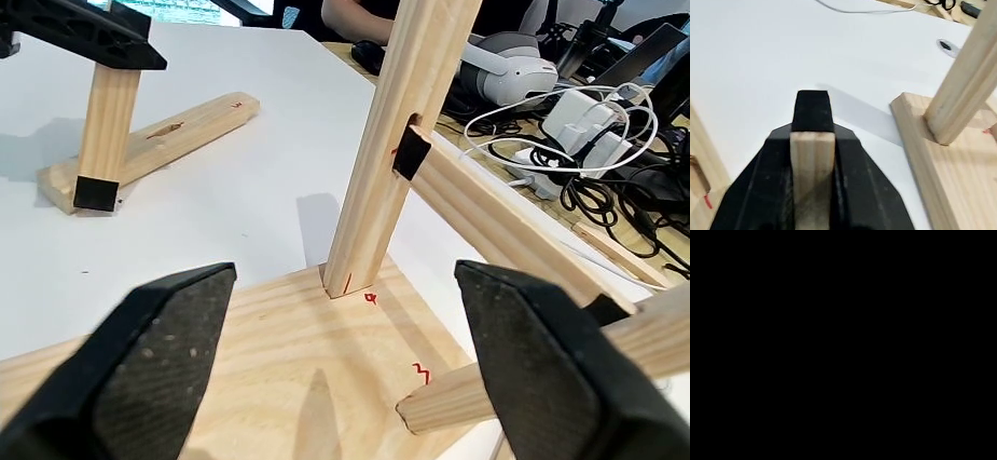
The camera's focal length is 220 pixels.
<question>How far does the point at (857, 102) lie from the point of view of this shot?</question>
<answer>27.4 cm</answer>
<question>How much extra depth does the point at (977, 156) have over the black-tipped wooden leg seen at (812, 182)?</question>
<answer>18.4 cm</answer>
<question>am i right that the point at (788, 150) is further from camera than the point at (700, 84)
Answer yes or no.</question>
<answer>no</answer>
